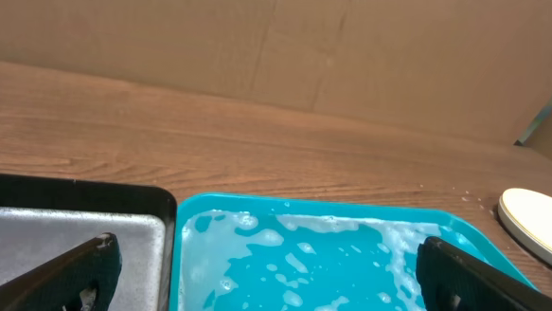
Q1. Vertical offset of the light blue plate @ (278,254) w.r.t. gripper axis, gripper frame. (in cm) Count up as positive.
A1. -17.0

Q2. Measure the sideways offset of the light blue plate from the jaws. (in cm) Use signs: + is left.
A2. -0.9

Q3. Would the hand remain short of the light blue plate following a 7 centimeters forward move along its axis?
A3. yes

